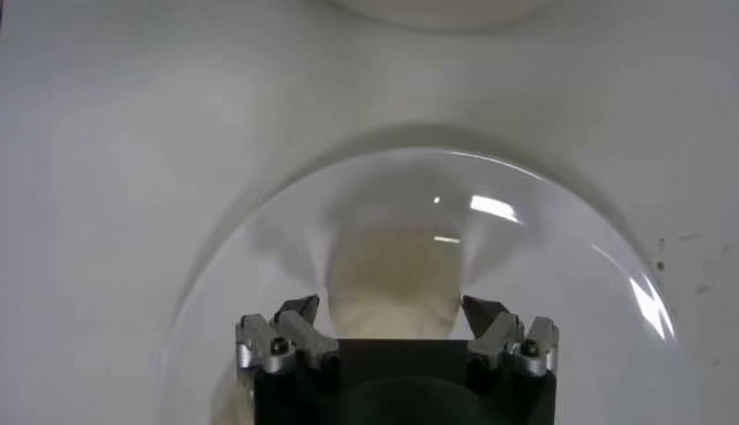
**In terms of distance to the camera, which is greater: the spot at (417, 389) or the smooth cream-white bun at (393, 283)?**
The smooth cream-white bun at (393, 283), I'd say.

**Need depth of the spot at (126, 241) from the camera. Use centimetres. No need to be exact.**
The camera is 24 centimetres from the spot at (126, 241).

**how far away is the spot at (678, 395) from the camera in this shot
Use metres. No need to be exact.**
Approximately 0.23 metres.

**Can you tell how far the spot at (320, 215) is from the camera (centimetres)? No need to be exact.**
I'd say 23 centimetres.

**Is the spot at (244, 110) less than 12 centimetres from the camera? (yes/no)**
No.

